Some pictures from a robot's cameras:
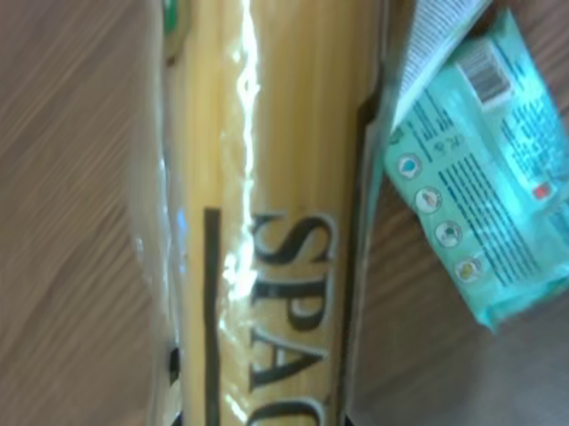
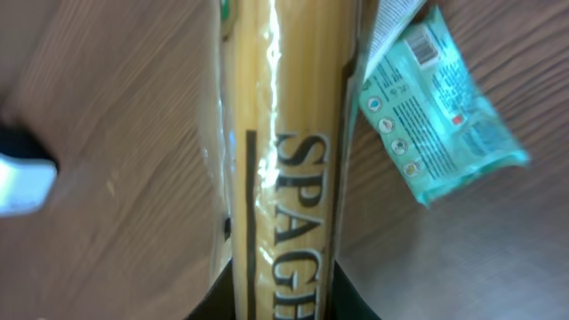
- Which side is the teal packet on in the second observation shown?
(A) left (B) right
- (B) right
